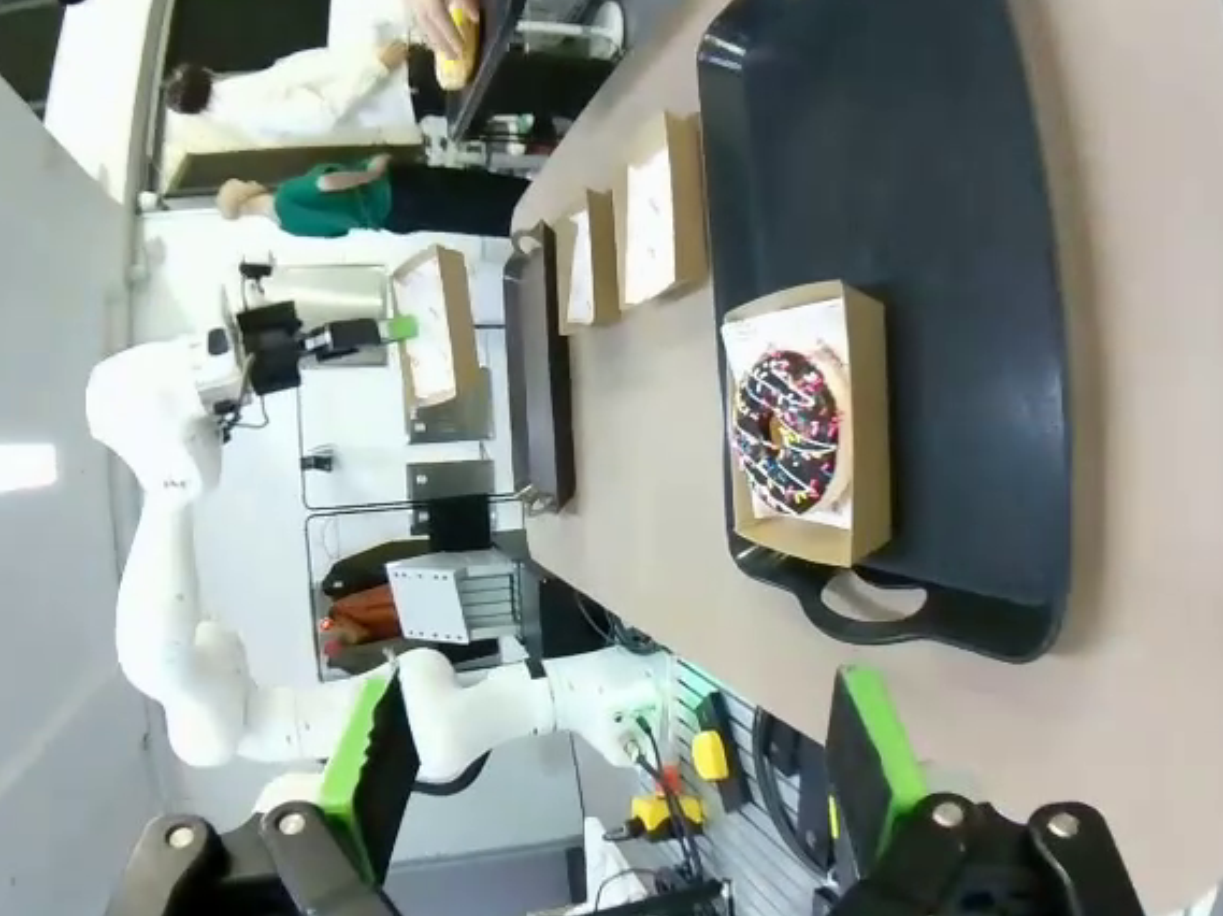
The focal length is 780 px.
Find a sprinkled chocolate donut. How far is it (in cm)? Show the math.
Pixel: (787, 413)
Edge pixels: (786, 351), (786, 510)
Size in pixels = 510 - 351 = 159 px
Real size ≈ 8.9 cm
Depth = focal length * real size / size in pixels = 780 * 8.9 / 159 = 43.7 cm
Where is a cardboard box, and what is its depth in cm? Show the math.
Pixel: (439, 364)
Edge pixels: (424, 251), (445, 400)
Size in pixels = sqrt((445 - 424)^2 + (400 - 251)^2) = 150 px
Real size ≈ 14.9 cm
Depth = focal length * real size / size in pixels = 780 * 14.9 / 150 = 77.5 cm
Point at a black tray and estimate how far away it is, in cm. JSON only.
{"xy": [873, 164], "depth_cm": 37.9}
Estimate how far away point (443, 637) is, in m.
2.21
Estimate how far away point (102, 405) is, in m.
0.69
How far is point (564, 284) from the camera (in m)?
0.92
